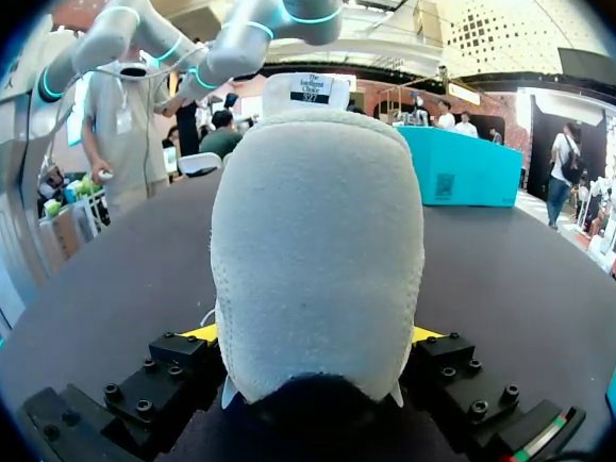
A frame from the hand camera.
Let me know the depth of the spot at <459, 205>.

366 millimeters

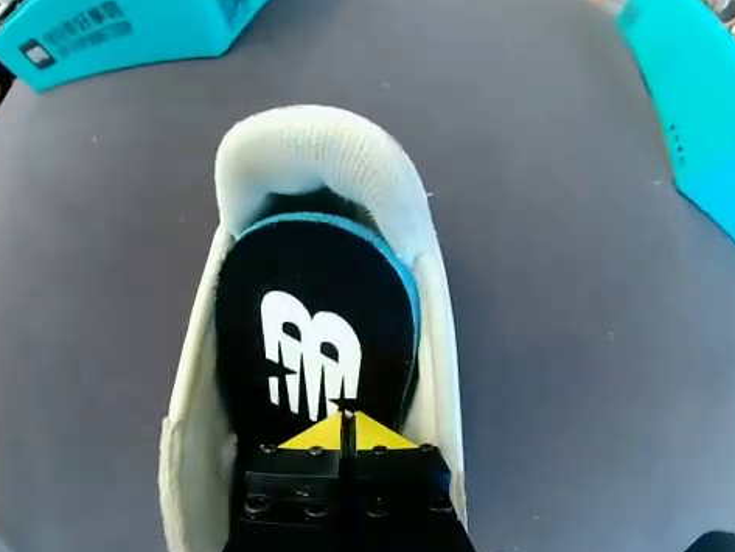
Let me know the depth of the spot at <414, 355>.

84 millimeters

